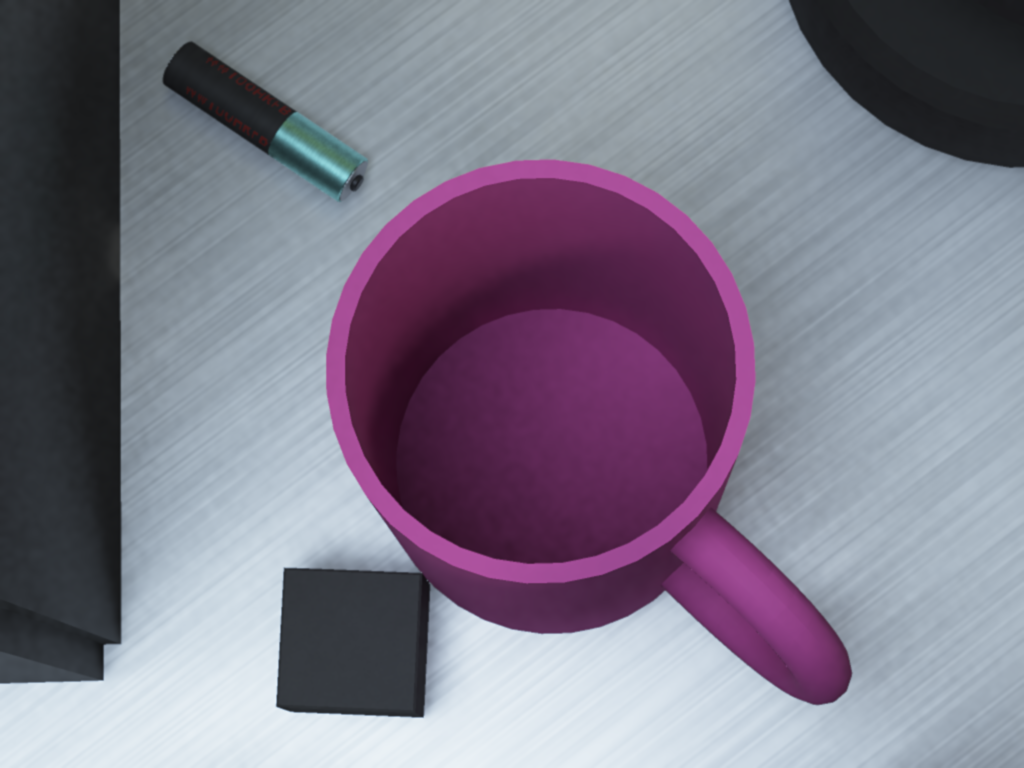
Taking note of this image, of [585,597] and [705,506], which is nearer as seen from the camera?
[705,506]

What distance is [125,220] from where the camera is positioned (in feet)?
1.773

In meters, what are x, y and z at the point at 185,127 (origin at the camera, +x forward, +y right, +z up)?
(0.543, -0.066, 0.052)

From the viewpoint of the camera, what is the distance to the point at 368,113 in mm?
542

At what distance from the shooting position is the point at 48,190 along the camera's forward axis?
0.468 m

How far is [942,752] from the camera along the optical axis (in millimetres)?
518

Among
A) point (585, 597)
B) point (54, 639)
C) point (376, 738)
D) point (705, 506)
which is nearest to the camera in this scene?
point (705, 506)

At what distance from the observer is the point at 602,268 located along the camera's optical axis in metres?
0.483

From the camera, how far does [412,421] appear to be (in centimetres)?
52.8

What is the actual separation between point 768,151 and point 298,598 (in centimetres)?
13.2

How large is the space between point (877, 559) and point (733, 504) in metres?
0.030

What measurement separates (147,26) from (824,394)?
0.515 feet

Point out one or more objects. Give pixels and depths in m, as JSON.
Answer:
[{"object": "mug", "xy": [564, 413], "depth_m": 0.527}]

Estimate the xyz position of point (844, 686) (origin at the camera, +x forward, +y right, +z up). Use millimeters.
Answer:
(449, 56, -51)

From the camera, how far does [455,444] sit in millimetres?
527

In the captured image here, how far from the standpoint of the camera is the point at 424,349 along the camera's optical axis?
0.510 m

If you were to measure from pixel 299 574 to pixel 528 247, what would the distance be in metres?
0.079

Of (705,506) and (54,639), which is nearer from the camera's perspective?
(705,506)
